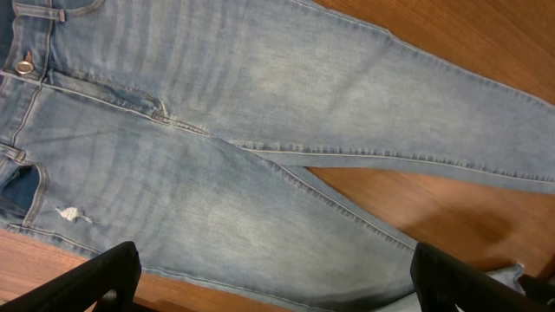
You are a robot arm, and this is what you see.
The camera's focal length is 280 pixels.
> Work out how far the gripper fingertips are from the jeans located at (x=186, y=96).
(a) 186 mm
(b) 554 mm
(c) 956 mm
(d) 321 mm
d
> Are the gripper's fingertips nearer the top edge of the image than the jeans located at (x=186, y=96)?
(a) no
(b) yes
a
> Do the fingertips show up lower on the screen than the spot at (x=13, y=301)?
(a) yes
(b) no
b
